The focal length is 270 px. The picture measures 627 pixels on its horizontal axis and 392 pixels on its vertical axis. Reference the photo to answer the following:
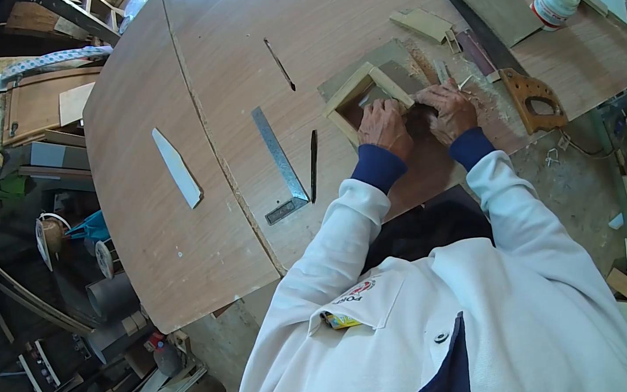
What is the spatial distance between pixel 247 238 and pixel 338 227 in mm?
373

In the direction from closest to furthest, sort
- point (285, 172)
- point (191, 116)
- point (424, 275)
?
point (424, 275) → point (285, 172) → point (191, 116)

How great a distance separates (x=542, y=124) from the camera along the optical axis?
356mm

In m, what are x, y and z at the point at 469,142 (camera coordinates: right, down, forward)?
(0.224, -0.083, 0.346)

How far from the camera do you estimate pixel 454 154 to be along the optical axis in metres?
0.372

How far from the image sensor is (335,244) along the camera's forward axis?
13.91 inches

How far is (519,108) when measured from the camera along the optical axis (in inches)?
14.63

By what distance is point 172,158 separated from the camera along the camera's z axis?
73.0cm

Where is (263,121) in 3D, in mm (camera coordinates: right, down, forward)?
(-119, -171, 604)

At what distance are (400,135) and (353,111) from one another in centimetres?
14.8

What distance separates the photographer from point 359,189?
1.180ft

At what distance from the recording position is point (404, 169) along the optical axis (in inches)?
14.43

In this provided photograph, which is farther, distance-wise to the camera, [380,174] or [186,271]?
[186,271]

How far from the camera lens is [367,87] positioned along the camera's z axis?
1.489ft

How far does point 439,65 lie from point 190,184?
2.210ft

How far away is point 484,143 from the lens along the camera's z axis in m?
0.344

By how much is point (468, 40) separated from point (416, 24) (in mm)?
110

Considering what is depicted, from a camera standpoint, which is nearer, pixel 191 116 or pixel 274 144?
pixel 274 144

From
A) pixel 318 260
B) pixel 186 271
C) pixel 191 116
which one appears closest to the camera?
pixel 318 260

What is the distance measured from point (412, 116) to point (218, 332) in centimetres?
207.7

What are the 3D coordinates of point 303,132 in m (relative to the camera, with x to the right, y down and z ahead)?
(-0.023, -0.134, 0.568)

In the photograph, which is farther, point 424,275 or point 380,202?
point 380,202

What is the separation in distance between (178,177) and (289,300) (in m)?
0.571
